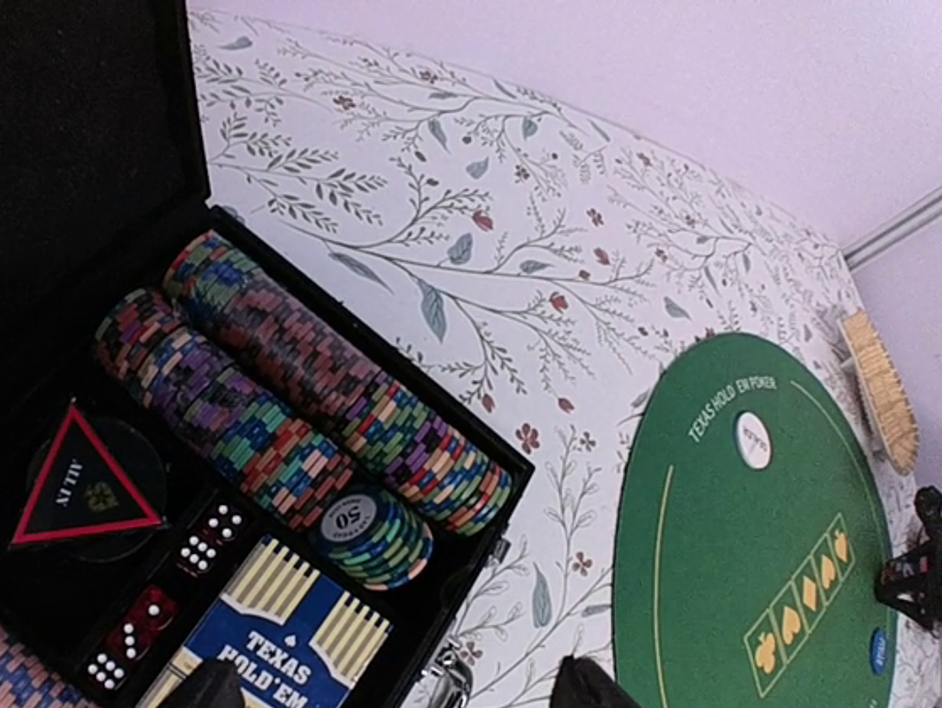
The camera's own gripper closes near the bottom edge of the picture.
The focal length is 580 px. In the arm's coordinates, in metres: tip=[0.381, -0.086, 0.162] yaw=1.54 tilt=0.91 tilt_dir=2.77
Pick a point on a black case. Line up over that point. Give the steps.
Black case: pixel (36, 168)
Going straight down, the gripper lands at: (268, 650)
Offset right in the picture ≈ -0.113 m
Offset up in the picture ≈ 0.152 m
Picture right, in the arm's axes = (cos(yaw), sin(yaw)) = (cos(1.54), sin(1.54)) = (0.031, 1.000)
Picture up, in the arm's axes = (-sin(yaw), cos(yaw)) = (-1.000, 0.031)
Move = offset right × picture right + offset up × picture up = -0.113 × (0.031, 1.000) + 0.152 × (-1.000, 0.031) = (-0.156, -0.108) m
New position = tip + move = (0.381, -0.086) + (-0.156, -0.108) = (0.225, -0.194) m
Distance to move = √((-0.156)² + (-0.108)²) = 0.190 m
Already lined up (within 0.02 m)? 0.190 ≥ 0.02, so no
